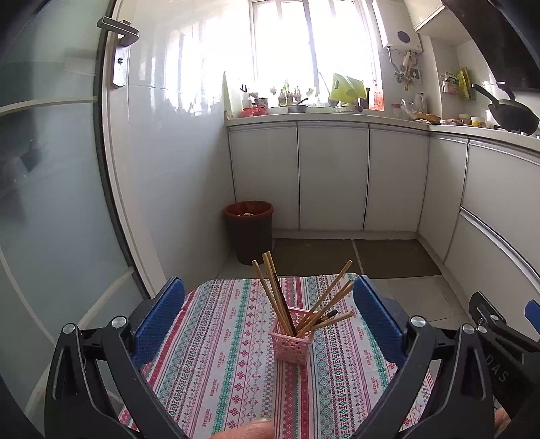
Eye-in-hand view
pixel [342, 134] distance to camera	100.9 centimeters
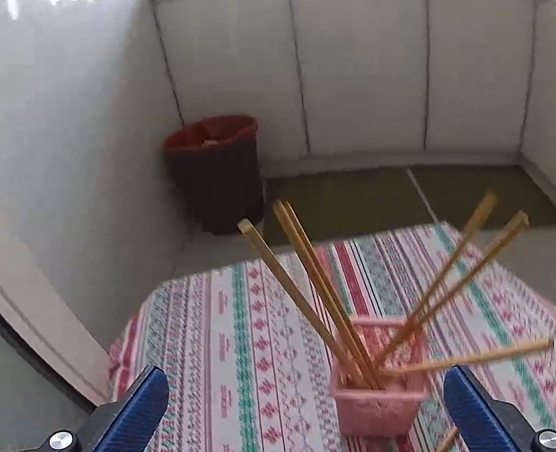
the pink holder at [377, 400] distance to camera	21.6 centimeters
